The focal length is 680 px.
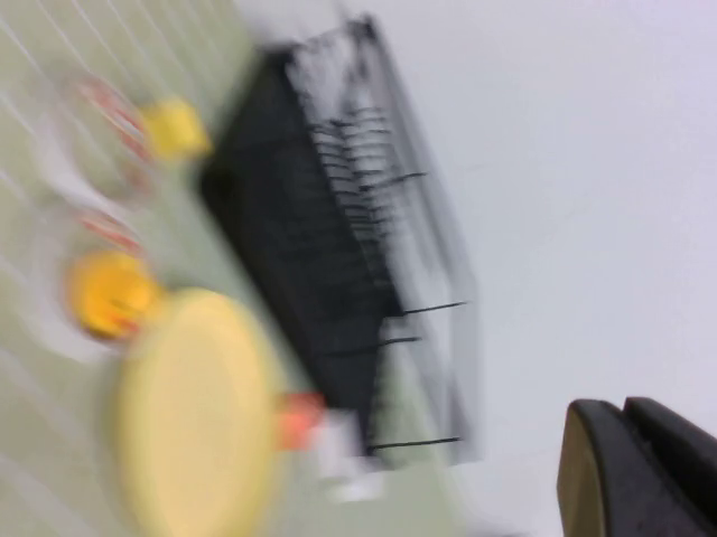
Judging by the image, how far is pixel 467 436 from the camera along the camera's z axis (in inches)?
46.45

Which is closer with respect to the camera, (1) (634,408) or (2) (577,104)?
(1) (634,408)

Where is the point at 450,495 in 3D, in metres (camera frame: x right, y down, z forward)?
(0.168, 0.372, 1.197)

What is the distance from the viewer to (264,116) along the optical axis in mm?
640

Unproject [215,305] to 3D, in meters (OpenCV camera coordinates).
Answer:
(-0.107, 0.018, 0.525)

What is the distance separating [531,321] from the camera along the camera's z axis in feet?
3.321

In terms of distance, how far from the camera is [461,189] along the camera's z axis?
880mm

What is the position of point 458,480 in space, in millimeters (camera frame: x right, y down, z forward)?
(189, 360, 1241)

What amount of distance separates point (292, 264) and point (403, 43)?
0.989 ft

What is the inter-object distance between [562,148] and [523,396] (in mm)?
447

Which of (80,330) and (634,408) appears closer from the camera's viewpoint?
(634,408)

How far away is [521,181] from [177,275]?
0.524 meters

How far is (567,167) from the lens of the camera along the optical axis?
33.51 inches

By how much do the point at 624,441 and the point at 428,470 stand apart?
1040mm

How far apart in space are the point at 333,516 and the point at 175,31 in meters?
0.482

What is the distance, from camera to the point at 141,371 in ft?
1.401

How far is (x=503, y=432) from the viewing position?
1170 mm

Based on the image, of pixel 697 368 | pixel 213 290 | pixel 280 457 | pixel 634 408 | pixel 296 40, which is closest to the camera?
pixel 634 408

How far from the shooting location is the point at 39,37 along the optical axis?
0.416 m

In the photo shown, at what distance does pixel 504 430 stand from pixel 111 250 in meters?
0.892

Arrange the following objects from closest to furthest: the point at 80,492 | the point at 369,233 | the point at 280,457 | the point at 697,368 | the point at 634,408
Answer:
the point at 634,408 → the point at 80,492 → the point at 280,457 → the point at 369,233 → the point at 697,368

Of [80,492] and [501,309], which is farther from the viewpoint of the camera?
[501,309]

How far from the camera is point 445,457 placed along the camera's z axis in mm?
1190
